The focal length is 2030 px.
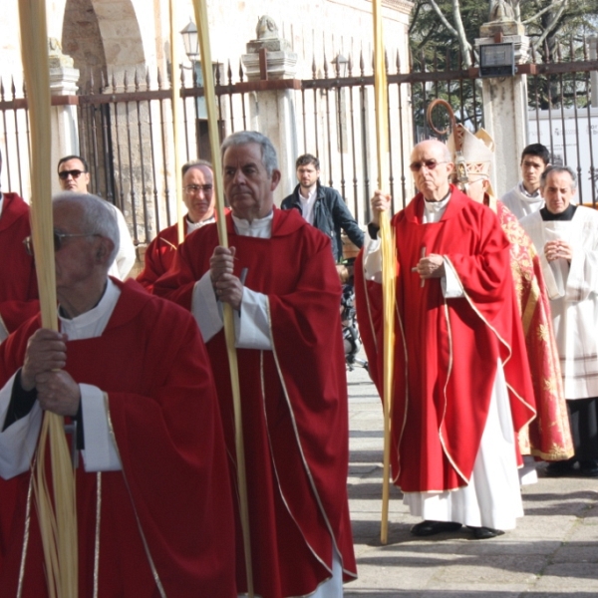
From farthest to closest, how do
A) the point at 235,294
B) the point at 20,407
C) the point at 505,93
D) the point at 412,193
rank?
the point at 412,193
the point at 505,93
the point at 235,294
the point at 20,407

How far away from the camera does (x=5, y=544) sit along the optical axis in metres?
5.67

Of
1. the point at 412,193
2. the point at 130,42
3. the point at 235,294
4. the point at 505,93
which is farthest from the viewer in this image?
the point at 412,193

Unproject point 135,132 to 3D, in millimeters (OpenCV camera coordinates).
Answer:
(-2276, -2317, 28155)

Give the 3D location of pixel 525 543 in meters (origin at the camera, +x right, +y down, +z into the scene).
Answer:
(1.07, 1.15, 9.56)

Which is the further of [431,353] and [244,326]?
[431,353]

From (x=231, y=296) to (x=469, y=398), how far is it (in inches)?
123

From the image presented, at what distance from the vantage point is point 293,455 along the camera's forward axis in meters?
7.40

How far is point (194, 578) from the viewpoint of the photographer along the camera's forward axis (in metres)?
5.42

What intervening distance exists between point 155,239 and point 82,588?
451cm

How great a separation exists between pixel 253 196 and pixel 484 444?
2.69m

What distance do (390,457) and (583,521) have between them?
1.01 m

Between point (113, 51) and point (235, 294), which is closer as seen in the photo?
point (235, 294)

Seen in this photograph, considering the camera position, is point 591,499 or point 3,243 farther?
point 591,499

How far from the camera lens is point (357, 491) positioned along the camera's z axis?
458 inches

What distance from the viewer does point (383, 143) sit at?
926 cm

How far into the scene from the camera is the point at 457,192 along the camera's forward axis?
10.1m

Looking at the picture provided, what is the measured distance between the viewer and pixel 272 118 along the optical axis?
20195 millimetres

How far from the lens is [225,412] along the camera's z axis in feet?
24.7

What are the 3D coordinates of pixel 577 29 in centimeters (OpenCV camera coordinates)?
(736, -713, 5361)

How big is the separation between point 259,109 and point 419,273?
35.3 feet

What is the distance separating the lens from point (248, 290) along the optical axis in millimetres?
7149

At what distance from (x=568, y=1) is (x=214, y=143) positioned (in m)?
47.5
